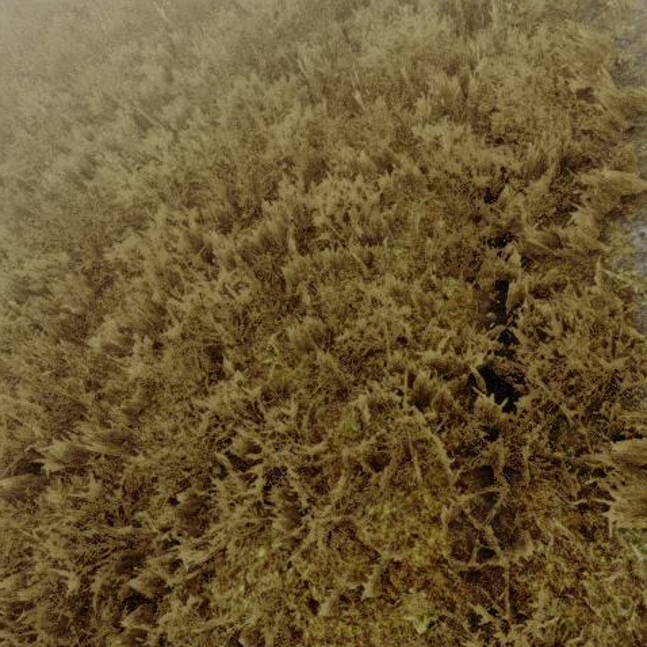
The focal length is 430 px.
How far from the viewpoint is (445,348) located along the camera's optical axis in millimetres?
3009

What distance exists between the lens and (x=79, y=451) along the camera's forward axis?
3235 mm

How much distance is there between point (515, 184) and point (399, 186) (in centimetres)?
94

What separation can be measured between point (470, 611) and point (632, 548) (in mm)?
893

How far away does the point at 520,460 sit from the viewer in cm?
235

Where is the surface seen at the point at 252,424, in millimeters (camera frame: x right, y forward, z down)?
(-445, 2750, 643)

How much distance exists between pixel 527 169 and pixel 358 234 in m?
1.38

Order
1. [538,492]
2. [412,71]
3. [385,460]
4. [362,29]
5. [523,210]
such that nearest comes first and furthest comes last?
1. [538,492]
2. [385,460]
3. [523,210]
4. [412,71]
5. [362,29]

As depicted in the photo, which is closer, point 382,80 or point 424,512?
point 424,512

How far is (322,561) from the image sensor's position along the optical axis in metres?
2.37

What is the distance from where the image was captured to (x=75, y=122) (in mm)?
5293

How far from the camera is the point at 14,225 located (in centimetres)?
437

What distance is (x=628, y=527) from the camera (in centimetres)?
199

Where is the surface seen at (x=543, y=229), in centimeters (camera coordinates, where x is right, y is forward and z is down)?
(154, 297, -65)

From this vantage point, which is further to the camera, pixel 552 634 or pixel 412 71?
pixel 412 71

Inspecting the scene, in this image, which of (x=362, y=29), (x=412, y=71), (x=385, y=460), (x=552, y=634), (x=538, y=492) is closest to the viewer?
(x=552, y=634)

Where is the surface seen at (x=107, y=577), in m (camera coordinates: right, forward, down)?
(-1.35, 2.73, 1.59)

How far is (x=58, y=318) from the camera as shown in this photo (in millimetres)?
3904

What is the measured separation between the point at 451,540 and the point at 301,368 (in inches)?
59.6

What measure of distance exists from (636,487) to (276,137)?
3.45 metres

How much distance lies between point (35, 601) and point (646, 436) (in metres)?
3.60

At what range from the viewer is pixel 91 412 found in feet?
11.3

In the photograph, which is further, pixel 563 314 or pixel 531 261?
pixel 531 261
